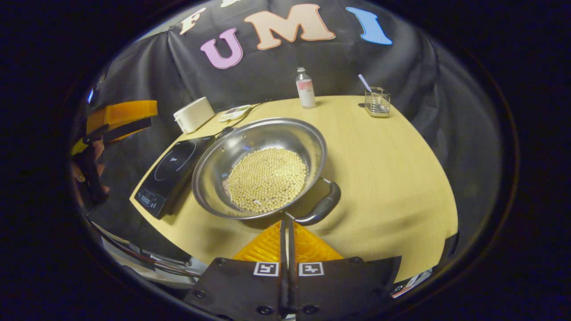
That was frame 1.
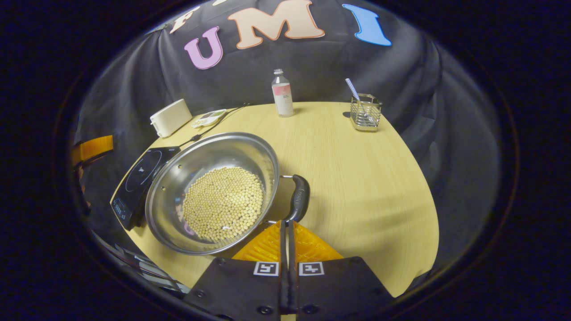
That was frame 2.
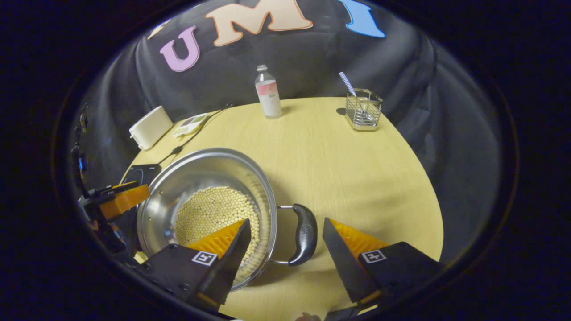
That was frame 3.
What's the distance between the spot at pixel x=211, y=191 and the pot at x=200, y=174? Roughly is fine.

4 cm.

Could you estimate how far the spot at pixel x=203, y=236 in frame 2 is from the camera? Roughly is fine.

18 cm.

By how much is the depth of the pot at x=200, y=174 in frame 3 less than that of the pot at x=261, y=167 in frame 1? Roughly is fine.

9 cm.

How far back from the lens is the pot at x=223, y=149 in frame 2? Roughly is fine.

29 cm.

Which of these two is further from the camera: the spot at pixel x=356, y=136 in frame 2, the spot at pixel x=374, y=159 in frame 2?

The spot at pixel x=356, y=136 in frame 2.

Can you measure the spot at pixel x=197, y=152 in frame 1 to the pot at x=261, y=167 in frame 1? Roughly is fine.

21 cm.

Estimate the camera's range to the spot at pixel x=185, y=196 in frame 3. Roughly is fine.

23 cm.

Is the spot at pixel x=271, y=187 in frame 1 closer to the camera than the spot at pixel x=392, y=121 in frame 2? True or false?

True.

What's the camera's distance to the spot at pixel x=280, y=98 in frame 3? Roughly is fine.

54 cm.

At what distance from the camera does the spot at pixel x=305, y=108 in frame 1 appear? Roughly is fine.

53 cm.

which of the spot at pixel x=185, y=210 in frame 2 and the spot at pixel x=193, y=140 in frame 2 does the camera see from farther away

The spot at pixel x=193, y=140 in frame 2.

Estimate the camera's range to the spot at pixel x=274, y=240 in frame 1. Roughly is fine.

10 cm.

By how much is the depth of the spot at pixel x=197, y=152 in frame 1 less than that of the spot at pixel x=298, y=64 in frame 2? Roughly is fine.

9 cm.

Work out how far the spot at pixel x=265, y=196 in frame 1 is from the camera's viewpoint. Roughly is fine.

26 cm.

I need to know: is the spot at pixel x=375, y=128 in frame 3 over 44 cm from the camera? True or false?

False.

